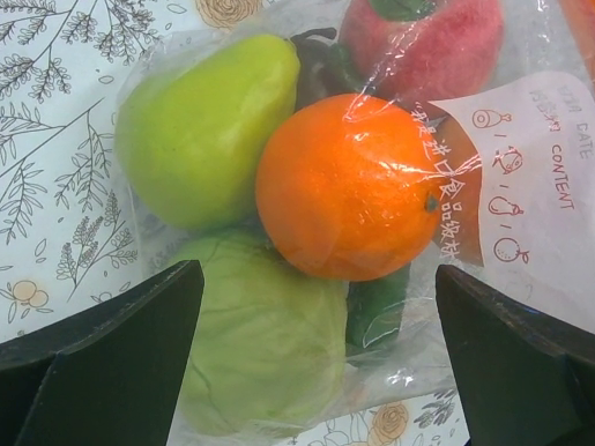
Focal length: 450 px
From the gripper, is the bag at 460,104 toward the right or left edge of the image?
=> Right
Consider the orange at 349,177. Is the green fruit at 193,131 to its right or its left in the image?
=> Left
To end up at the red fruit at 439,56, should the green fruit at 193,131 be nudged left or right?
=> Right
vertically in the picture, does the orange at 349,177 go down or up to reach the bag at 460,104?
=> Up
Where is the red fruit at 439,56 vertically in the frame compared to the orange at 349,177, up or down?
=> Up
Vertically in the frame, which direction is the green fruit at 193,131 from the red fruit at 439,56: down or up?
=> Down
